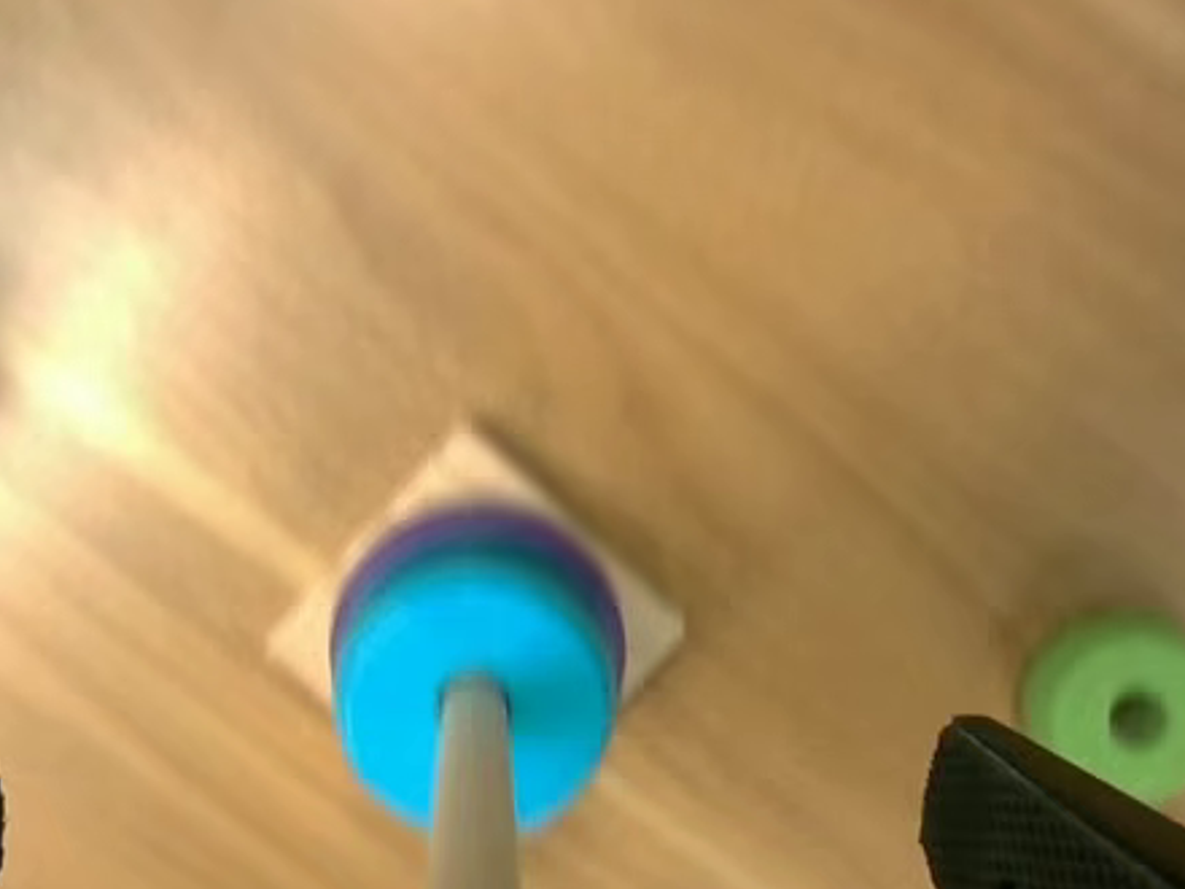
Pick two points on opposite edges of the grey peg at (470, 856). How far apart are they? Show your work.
True size ≈ 1.3 cm
Endpoints: (429, 856), (518, 856)
Apparent size = 518 − 429 = 89 px
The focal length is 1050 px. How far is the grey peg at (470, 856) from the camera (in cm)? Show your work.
Depth = focal length × true size / apparent size = 1050 × 1.3 / 89 = 15.3 cm
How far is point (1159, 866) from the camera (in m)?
0.064
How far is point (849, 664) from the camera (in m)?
0.308
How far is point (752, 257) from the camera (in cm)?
30.1
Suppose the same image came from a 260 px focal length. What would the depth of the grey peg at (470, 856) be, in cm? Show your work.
Depth = focal length × true size / apparent size = 260 × 1.3 / 89 = 3.8 cm
